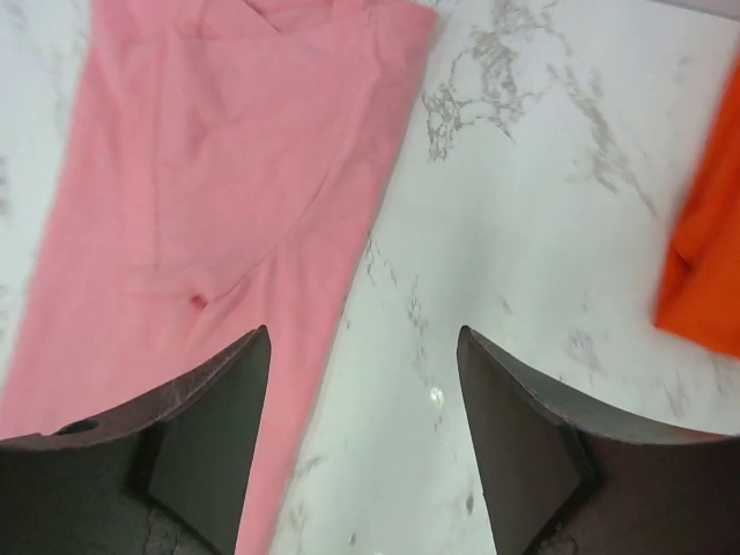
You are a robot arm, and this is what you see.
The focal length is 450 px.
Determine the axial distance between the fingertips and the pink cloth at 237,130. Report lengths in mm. I'd say 199 mm.
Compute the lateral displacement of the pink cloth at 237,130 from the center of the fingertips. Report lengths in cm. 8.7 cm to the left, approximately.
